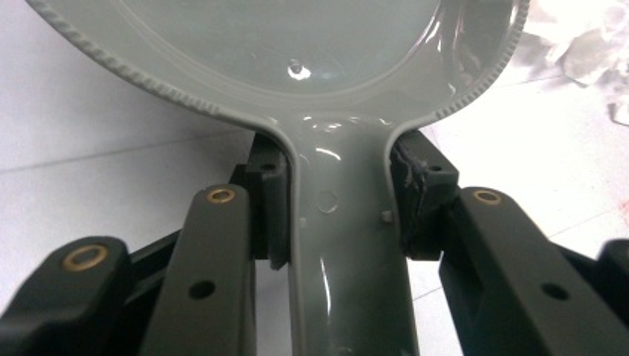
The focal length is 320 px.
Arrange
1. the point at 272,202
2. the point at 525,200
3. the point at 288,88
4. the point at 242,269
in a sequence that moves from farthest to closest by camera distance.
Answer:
the point at 525,200 > the point at 288,88 > the point at 272,202 > the point at 242,269

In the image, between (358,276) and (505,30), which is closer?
(358,276)

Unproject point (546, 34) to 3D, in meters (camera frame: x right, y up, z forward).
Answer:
(0.140, 0.087, 0.193)

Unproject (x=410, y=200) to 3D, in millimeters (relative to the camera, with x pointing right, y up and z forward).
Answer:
(26, -6, 87)

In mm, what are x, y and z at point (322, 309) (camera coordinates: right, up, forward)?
(2, -33, 82)

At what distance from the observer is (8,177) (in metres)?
0.107

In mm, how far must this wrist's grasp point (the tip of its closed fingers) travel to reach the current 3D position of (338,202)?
19

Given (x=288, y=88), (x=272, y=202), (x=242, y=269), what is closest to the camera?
(x=242, y=269)

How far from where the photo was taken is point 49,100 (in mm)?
118

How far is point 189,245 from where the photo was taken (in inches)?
2.46

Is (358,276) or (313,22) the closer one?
(358,276)

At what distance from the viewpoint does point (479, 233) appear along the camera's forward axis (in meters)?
0.068

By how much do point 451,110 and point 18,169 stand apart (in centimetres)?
14.7

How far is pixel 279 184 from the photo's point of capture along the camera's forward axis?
8.2 cm

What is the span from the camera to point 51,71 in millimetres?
121

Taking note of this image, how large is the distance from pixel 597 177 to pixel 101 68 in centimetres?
27.2

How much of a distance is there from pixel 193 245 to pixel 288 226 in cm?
3.0

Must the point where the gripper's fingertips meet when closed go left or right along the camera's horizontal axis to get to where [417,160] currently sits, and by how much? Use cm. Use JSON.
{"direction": "right", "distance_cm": 2.3}

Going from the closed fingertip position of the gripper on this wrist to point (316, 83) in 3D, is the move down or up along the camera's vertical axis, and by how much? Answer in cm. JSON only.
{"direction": "up", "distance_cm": 3.0}

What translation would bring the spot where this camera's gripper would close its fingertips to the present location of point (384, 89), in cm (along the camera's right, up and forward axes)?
(2.2, 2.8, 1.2)

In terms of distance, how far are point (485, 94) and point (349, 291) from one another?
162 millimetres

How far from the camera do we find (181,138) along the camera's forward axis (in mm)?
129

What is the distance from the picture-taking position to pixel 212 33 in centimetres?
10.9

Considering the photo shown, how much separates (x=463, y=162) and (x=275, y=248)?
0.413ft

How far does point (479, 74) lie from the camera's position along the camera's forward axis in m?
0.115
